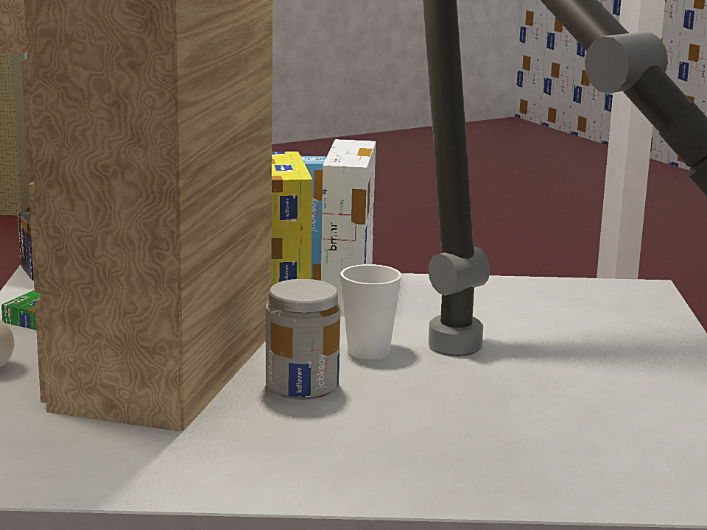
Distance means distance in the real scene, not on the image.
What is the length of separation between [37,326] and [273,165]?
1.425 ft

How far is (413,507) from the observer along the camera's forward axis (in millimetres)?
1313

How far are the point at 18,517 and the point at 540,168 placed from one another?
4140 millimetres

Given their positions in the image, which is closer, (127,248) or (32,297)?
(127,248)

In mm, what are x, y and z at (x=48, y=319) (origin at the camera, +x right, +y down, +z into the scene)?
(-338, 60, 1462)

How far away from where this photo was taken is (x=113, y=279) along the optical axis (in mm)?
1426

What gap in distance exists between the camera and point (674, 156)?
5.338m

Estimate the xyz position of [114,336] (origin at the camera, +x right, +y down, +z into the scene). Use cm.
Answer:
(-26.2, 7.8, 144.7)

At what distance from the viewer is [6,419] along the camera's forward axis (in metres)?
1.482

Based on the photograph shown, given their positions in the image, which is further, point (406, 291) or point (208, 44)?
point (406, 291)

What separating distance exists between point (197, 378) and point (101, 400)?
4.33 inches

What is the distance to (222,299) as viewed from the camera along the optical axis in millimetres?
1541

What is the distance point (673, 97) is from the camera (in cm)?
125.1

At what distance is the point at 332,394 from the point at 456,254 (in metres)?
0.246

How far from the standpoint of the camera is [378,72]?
18.723 ft

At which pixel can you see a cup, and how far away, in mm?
(370, 308), 1642 mm

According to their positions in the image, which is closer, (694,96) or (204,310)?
(204,310)

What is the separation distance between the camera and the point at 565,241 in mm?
4335

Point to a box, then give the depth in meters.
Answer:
(347,209), 1.767 meters
